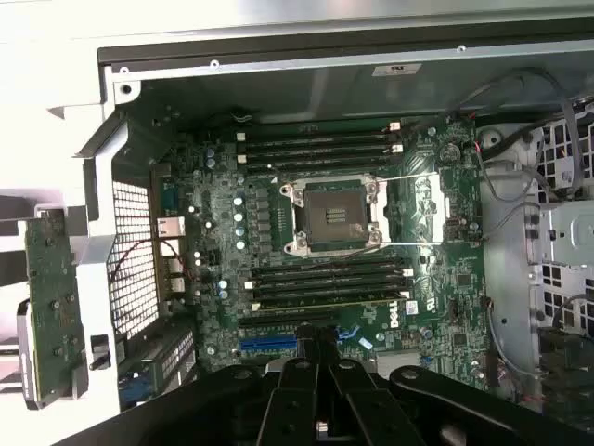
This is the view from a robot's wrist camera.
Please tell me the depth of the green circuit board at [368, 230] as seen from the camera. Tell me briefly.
The camera sees the green circuit board at [368, 230] at a depth of 0.349 m.
